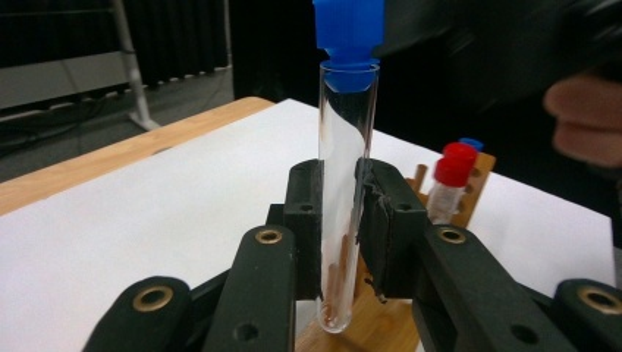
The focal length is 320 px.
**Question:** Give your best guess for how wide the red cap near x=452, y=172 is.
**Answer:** 2.0 centimetres

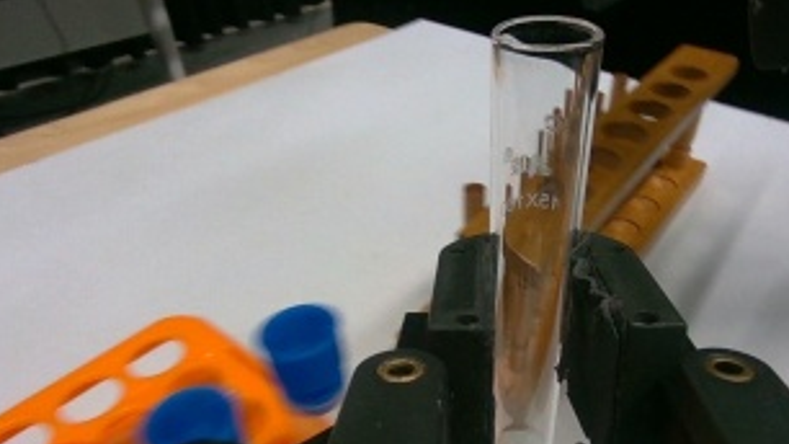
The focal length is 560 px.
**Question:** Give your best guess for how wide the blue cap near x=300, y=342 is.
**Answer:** 1.3 centimetres

